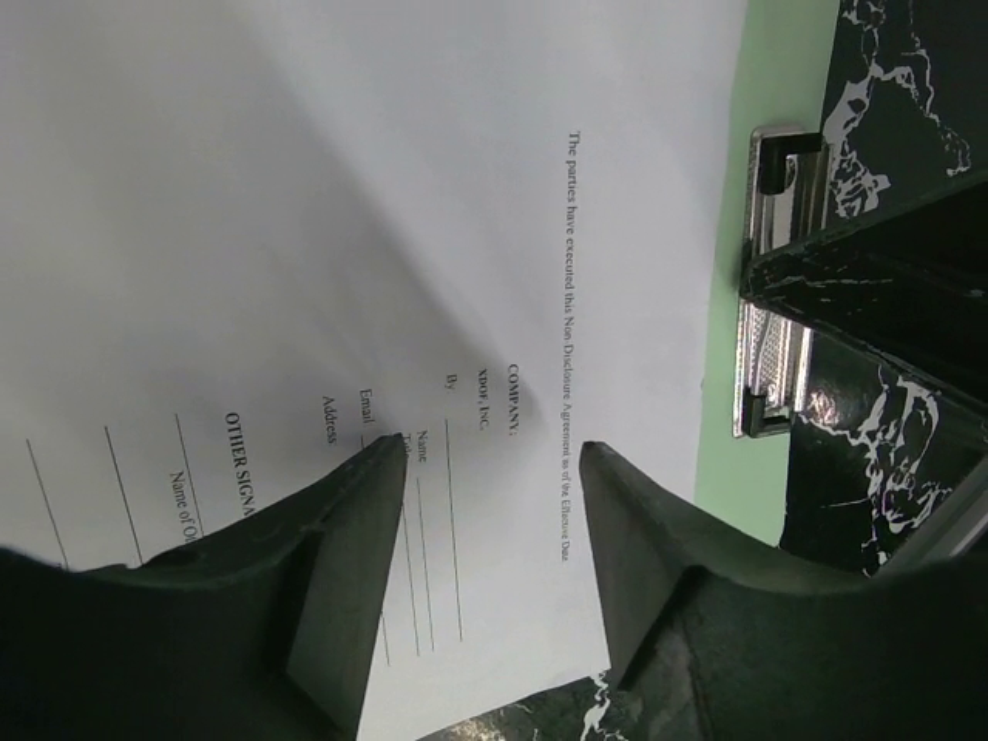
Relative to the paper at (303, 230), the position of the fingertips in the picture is lower.
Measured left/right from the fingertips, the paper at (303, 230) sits 0.040 m to the left.
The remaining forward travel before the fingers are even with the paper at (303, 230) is 0.025 m.
